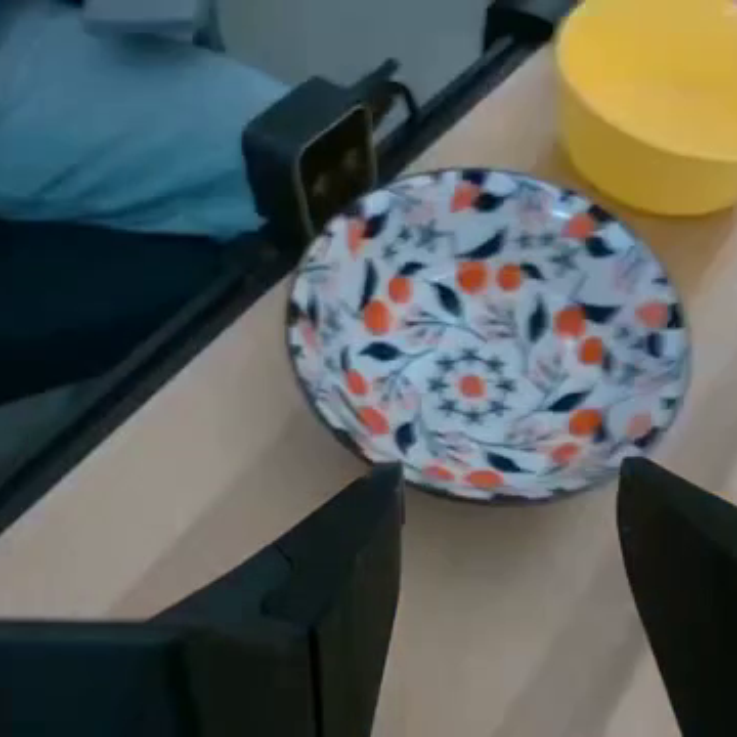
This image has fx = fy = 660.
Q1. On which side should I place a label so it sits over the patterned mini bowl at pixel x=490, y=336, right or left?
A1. Right

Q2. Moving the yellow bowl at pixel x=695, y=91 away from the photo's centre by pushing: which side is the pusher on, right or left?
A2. Left

